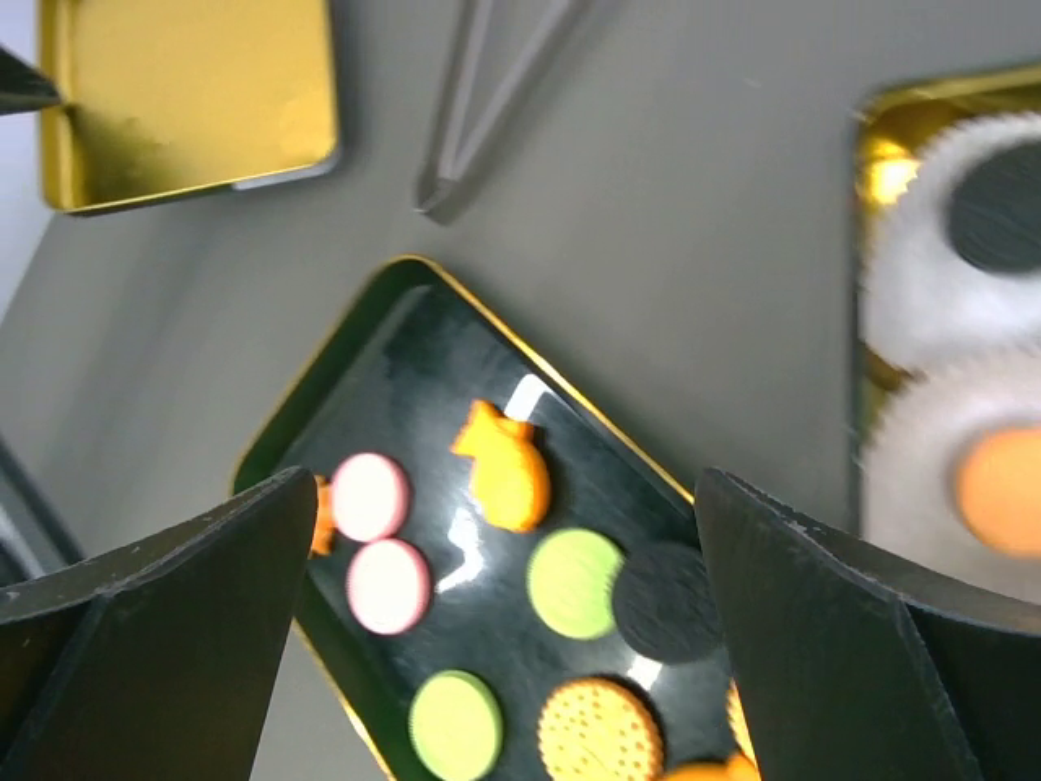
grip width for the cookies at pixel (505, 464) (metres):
0.035
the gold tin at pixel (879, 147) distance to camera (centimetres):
21.8
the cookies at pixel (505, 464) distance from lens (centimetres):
28.1
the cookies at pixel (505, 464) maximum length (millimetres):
66
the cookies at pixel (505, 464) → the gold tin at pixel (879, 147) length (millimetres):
186
